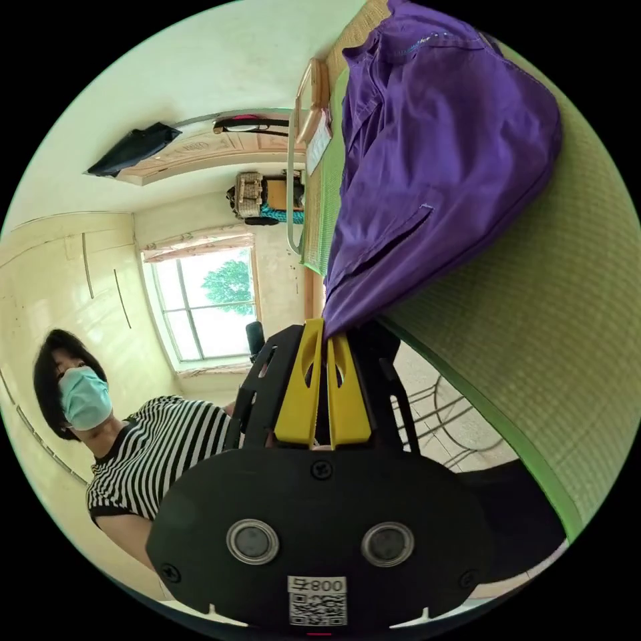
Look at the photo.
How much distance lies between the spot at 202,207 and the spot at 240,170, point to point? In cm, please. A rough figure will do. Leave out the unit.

113

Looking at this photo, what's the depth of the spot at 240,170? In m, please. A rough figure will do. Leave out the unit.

1.60

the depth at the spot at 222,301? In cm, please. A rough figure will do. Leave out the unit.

327

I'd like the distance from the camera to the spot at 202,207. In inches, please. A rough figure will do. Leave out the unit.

88

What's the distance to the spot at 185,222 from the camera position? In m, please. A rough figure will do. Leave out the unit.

2.26

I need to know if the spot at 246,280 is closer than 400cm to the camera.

yes

